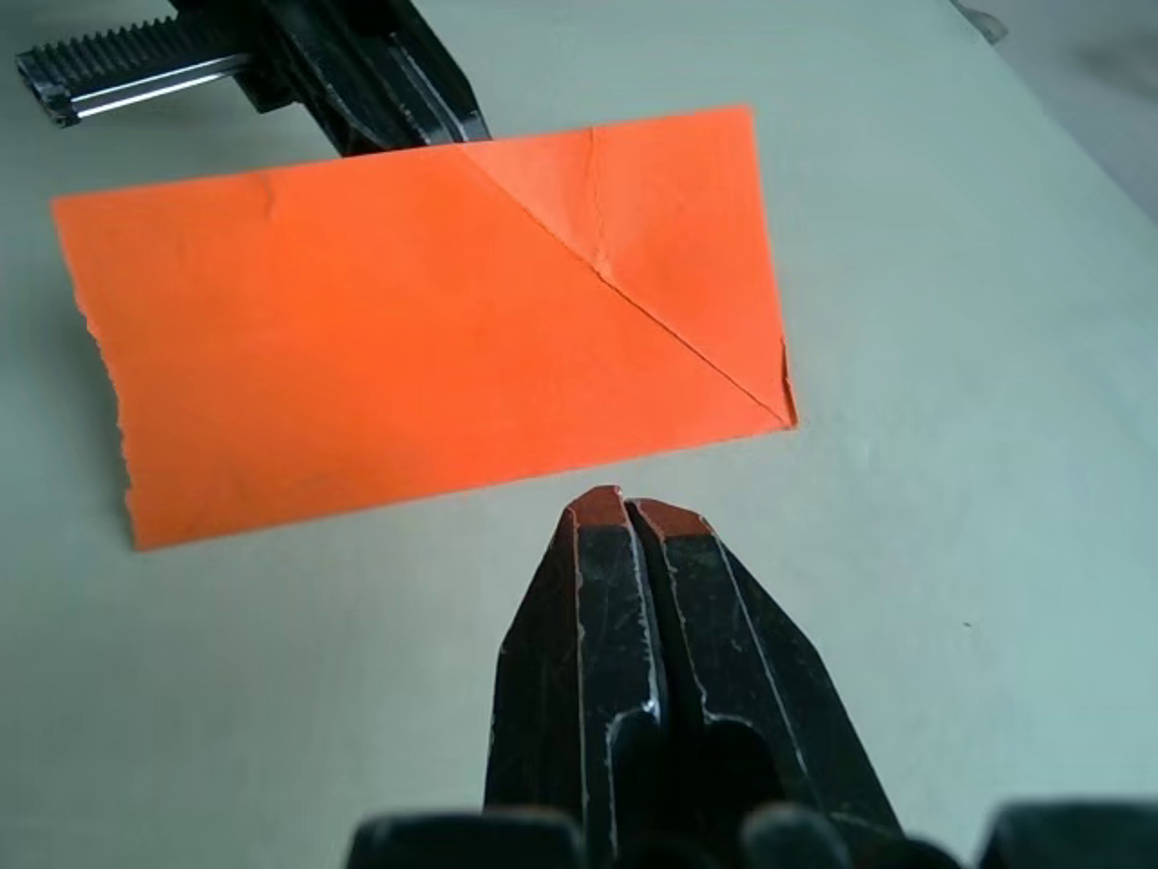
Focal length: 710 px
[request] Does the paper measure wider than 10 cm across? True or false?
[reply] false
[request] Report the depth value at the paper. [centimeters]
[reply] Estimated at 14.0 cm.
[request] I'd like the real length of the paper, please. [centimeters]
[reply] 14.0 cm or so.
